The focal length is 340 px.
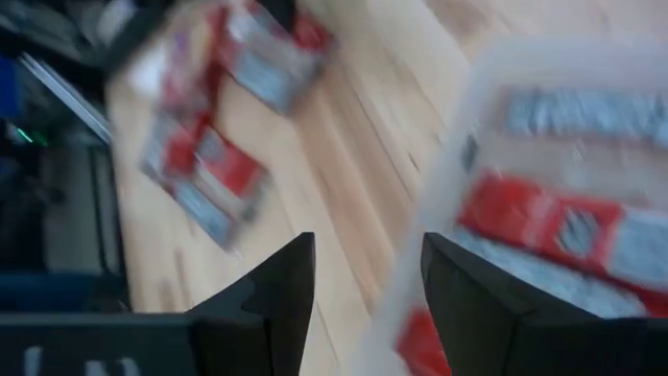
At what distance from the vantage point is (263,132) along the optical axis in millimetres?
382

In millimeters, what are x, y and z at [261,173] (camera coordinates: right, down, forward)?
(-81, -18, 364)

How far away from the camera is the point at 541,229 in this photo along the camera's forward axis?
7.65 inches

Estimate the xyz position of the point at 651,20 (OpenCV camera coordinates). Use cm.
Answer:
(20.4, -11.1, 21.9)

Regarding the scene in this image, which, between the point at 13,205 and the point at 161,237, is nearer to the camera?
the point at 161,237

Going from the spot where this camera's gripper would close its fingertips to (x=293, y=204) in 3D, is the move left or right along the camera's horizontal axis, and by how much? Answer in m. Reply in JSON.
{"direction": "left", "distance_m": 0.053}

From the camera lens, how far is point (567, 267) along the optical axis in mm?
190

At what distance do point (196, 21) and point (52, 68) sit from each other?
254 millimetres

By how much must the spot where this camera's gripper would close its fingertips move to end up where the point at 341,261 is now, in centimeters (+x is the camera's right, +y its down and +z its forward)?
(-0.6, 4.2, 18.1)

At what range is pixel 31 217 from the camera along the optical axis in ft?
7.296

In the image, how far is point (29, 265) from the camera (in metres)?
2.072

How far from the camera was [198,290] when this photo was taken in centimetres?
37.9

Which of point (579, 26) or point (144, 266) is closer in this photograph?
point (579, 26)

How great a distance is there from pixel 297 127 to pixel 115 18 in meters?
0.488

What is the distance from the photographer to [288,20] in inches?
13.92

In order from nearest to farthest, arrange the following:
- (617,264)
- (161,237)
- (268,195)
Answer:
(617,264)
(268,195)
(161,237)

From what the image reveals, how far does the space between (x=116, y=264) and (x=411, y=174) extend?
44.2 cm

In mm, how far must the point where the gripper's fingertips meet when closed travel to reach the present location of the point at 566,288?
144

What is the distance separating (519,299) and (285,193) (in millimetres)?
291

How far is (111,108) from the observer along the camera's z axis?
0.577 m

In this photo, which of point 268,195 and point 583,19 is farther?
point 268,195

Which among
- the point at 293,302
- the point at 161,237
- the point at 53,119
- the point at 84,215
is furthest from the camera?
the point at 84,215

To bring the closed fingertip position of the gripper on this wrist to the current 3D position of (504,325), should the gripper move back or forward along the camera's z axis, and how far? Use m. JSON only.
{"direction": "back", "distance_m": 0.048}

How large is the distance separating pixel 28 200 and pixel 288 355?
3019mm

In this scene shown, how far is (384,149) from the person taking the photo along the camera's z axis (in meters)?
0.292

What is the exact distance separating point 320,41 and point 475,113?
0.612ft

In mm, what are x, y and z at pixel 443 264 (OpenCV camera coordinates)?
(27, 19, 86)
